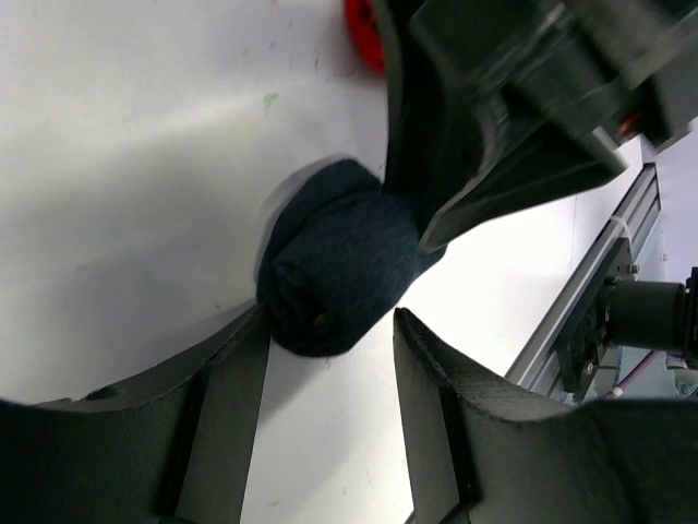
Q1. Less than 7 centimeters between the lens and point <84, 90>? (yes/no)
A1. No

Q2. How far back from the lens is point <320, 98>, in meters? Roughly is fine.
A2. Roughly 0.18 meters from the viewpoint.

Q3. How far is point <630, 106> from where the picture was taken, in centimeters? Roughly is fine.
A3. Around 11 centimeters.

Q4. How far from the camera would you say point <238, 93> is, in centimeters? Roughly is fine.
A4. It's about 15 centimeters away.

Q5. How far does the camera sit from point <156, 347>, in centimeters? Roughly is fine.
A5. About 13 centimeters from the camera.

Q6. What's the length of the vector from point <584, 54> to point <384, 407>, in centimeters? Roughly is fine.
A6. About 18 centimeters apart.

